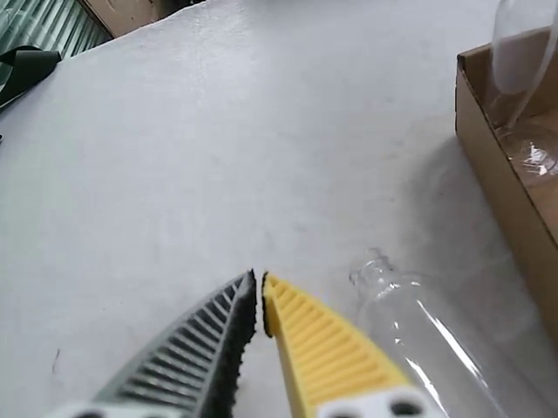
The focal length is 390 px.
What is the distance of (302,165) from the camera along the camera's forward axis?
9.97 inches

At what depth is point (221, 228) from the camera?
249 millimetres

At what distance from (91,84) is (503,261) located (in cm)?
42.3

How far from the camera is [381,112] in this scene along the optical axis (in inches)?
10.02

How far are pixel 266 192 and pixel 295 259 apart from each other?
0.056 meters

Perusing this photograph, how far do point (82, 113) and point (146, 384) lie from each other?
0.376 meters

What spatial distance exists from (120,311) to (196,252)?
0.057m

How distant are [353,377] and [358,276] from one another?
0.361ft

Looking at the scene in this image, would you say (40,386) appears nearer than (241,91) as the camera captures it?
Yes

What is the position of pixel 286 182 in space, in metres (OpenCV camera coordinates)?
(0.006, -0.018, 0.250)

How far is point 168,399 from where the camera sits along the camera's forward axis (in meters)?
0.084

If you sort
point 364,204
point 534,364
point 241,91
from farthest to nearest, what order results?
point 241,91
point 364,204
point 534,364

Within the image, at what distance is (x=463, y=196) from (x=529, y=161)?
0.037 metres

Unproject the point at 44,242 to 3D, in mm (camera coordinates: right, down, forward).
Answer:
(-179, 24, 303)

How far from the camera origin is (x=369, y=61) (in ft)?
0.936

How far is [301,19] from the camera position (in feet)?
1.143

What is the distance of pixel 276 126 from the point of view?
0.283m

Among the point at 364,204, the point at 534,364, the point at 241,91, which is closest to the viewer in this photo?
the point at 534,364

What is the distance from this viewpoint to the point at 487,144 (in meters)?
0.176

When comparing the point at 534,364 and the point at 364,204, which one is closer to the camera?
the point at 534,364

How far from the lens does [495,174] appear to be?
17.5 cm

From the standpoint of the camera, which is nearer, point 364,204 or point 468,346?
point 468,346

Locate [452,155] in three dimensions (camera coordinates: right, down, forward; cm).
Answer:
(9.7, -3.1, 21.8)
